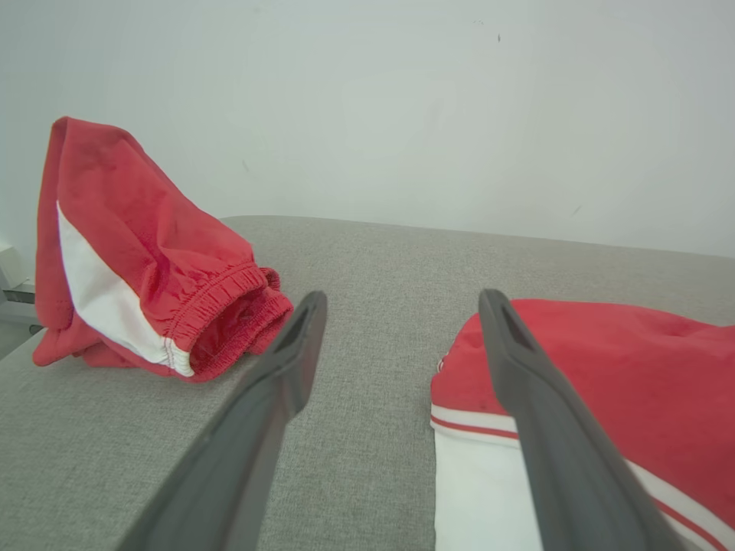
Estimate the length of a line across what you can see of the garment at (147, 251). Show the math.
Actual span ≈ 13.8 cm
Opposite edges: (38, 239), (255, 263)
Span in the image = sqrt((255 - 38)^2 + (263 - 239)^2) = 218 px
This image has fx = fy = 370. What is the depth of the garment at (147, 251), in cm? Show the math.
Distance = focal length * actual span / span in the image = 370 * 13.8 / 218 = 23.4 cm
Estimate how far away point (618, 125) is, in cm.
58.8
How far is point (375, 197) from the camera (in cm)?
67.7
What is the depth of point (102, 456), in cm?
20.9
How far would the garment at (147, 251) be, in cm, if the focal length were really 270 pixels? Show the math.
Distance = focal length * actual span / span in the image = 270 * 13.8 / 218 = 17.1 cm
